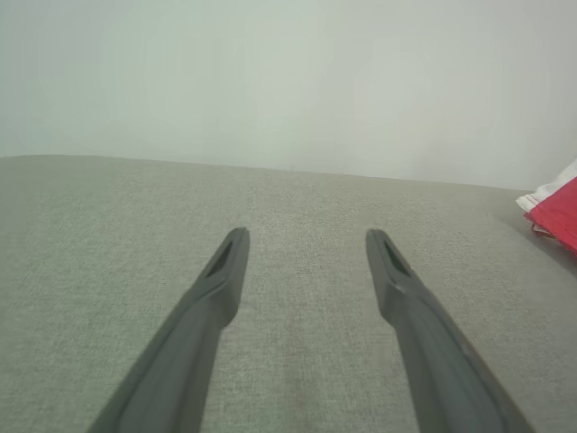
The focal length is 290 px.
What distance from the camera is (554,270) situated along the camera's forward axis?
10.64 inches

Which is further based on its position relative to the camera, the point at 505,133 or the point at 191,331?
the point at 505,133

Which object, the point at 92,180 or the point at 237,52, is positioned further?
the point at 237,52

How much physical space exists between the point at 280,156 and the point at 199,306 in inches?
20.95

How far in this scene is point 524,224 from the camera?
344mm

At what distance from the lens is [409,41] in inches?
19.70

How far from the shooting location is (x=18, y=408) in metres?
0.13

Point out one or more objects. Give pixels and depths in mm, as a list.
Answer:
- pale wall [271,77]: 513 mm

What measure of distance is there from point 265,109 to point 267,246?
366 millimetres

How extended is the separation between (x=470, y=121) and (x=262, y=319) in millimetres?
618

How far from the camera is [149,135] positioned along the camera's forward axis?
0.54m

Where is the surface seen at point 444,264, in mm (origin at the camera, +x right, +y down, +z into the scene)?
(142, 44, 257)

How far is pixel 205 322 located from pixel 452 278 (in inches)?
9.35

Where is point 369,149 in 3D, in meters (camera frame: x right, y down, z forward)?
(0.168, -0.138, 0.597)

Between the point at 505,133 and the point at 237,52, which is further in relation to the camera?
the point at 505,133

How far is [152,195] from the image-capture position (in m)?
0.30

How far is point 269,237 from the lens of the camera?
258 mm

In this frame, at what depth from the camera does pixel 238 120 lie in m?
0.54
